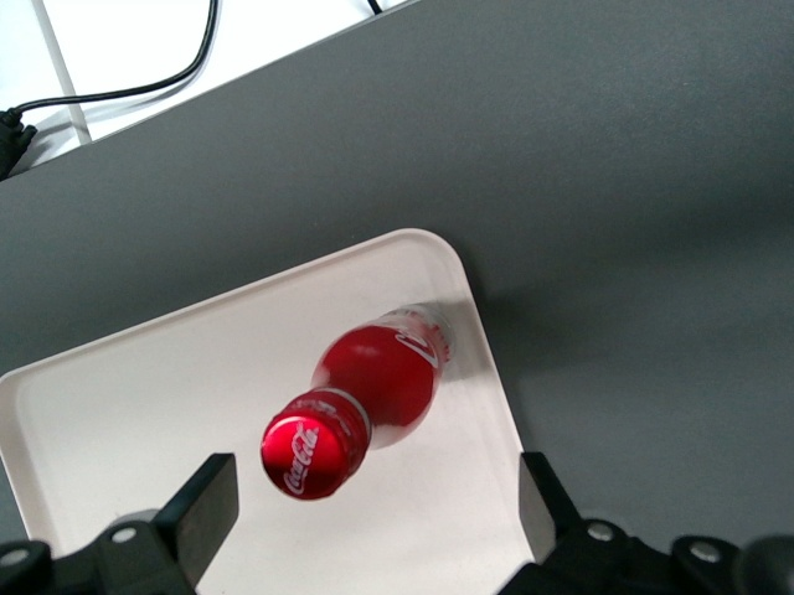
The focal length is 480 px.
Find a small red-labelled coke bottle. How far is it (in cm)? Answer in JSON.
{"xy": [376, 378], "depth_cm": 17.1}
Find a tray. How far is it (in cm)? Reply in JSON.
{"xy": [108, 422], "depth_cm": 34.7}
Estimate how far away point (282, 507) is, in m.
0.329
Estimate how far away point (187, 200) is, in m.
0.325
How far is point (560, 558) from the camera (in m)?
0.086
